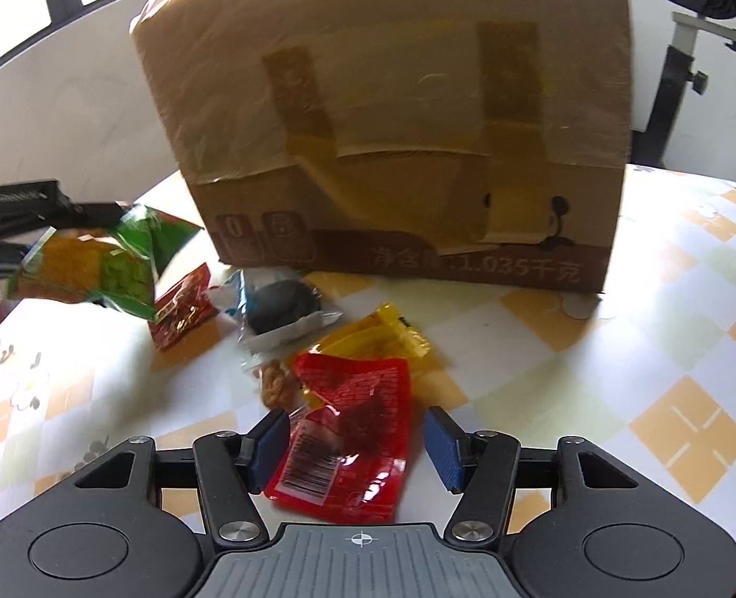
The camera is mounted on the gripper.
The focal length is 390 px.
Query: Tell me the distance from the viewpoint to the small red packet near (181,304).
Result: 28 cm
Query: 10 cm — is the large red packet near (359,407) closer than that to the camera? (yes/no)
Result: no
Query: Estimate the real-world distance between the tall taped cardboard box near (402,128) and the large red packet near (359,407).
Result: 14 cm
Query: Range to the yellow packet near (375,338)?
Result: 22 cm
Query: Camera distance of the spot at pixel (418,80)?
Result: 17 cm
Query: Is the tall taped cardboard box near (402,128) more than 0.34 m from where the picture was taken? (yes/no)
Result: no
